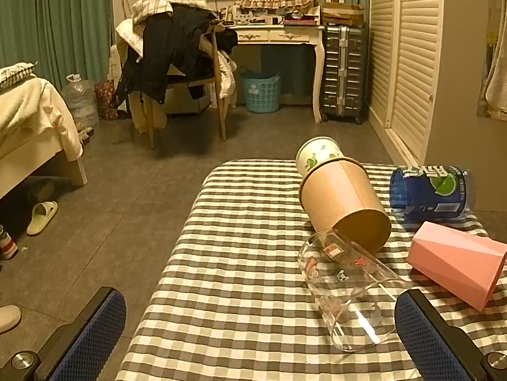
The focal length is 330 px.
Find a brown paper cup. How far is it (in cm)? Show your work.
Location: (338, 199)
Endpoints: (313, 226), (376, 194)
Size in pixels = sqrt((376 - 313)^2 + (226 - 194)^2) = 71 px
Actual size ≈ 7.3 cm
Depth = focal length * actual size / size in pixels = 330 * 7.3 / 71 = 33.9 cm
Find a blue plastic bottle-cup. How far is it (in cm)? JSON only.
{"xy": [439, 191], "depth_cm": 37.1}
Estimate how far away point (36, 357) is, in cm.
6.2
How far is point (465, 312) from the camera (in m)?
0.261
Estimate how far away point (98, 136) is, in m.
2.284
